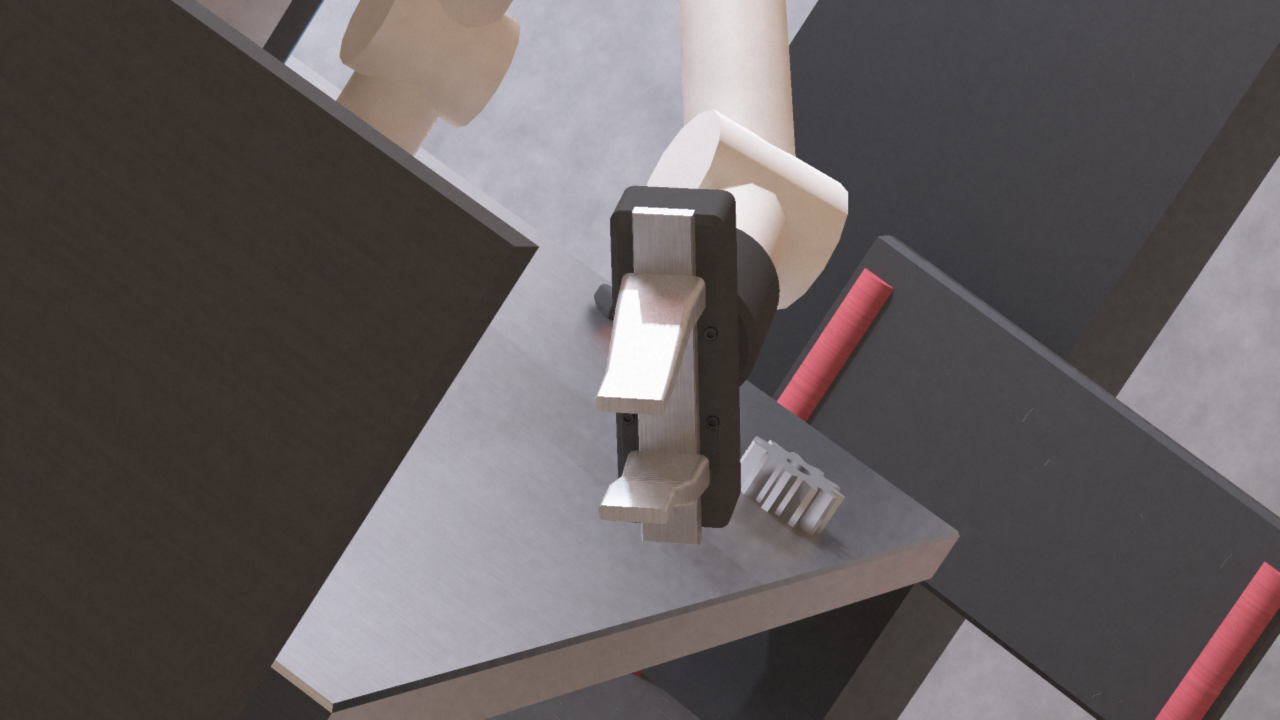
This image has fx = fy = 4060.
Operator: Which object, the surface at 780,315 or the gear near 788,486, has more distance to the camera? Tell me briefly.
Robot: The farther one is the surface at 780,315.
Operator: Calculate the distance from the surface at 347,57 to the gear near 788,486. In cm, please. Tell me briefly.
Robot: roughly 28 centimetres
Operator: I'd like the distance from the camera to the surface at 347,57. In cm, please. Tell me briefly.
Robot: About 179 centimetres from the camera.
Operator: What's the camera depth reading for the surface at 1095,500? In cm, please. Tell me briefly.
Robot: I'd say 298 centimetres.
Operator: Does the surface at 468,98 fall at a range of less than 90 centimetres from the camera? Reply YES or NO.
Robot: NO
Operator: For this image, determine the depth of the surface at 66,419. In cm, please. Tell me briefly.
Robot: Roughly 111 centimetres from the viewpoint.
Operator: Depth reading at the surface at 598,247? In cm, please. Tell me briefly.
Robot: It's roughly 439 centimetres from the lens.
